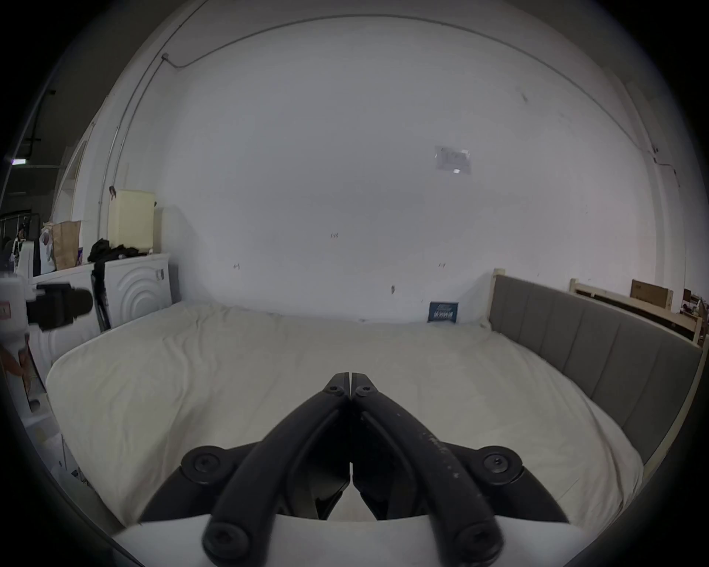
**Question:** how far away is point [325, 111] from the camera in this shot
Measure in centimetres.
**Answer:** 100.8cm

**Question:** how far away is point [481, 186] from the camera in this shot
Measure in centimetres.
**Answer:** 101.4cm

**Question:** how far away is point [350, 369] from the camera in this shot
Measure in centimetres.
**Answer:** 64.4cm

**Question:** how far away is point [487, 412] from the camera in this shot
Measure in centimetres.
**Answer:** 40.1cm

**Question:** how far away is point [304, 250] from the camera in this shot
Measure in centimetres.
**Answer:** 116.1cm

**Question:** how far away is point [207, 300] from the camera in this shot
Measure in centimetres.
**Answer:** 127.2cm

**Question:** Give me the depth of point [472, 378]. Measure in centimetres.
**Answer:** 55.5cm

